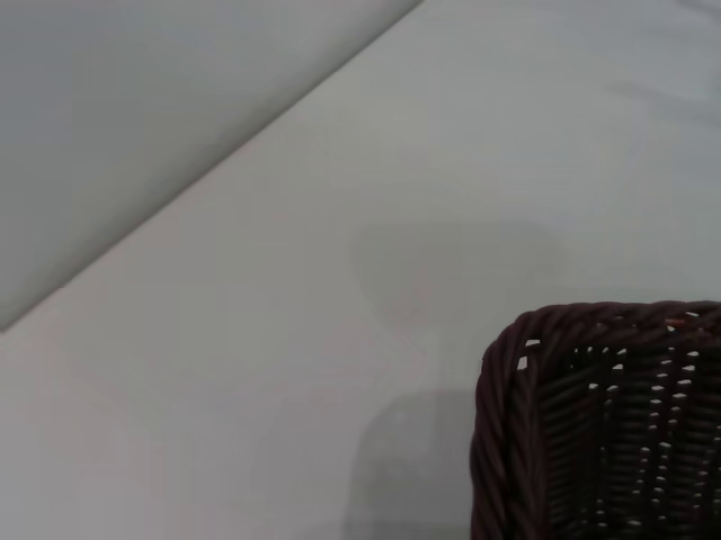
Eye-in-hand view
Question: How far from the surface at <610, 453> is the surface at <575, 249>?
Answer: Estimated: 128 millimetres.

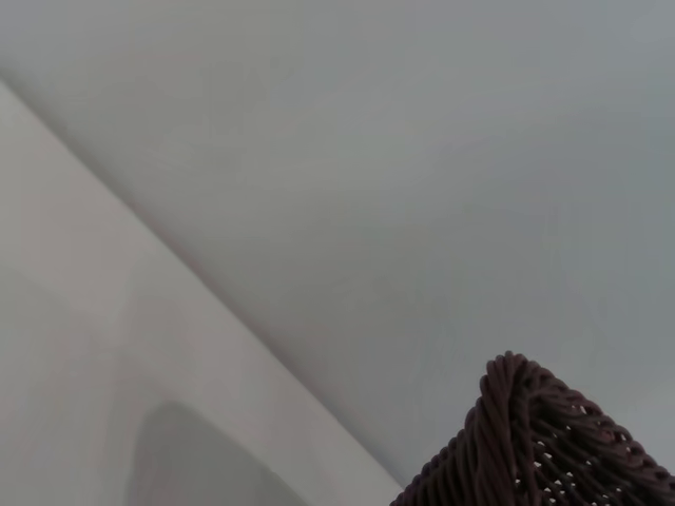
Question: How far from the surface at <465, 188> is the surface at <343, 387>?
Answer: Estimated: 181 millimetres.

